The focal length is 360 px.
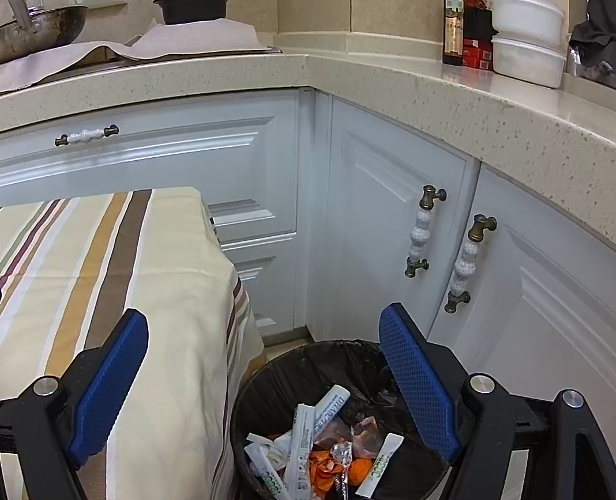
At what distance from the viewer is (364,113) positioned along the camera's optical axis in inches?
19.31

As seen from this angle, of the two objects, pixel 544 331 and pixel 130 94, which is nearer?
pixel 544 331

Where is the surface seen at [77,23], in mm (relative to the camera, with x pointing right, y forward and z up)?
(-531, 573, 531)

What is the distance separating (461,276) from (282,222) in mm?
484

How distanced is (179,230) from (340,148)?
12.87 inches

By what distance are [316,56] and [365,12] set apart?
230 millimetres

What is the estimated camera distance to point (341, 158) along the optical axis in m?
0.598

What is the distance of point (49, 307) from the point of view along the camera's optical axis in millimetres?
267

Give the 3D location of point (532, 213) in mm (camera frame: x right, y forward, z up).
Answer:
(201, 269, 27)

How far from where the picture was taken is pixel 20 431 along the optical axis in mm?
51

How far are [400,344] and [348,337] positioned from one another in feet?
2.033

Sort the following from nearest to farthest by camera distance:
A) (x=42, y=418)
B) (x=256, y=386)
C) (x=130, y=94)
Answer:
(x=42, y=418)
(x=256, y=386)
(x=130, y=94)

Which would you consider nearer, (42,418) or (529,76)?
(42,418)

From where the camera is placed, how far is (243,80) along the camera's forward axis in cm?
54.4

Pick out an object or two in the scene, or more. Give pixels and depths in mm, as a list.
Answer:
- wok (33, 36): 481 mm
- speckled counter (518, 111): 226 mm
- black pot (192, 4): 642 mm

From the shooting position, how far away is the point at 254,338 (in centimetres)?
43.1

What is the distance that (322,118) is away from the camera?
0.630m

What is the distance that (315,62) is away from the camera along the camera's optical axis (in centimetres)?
54.2
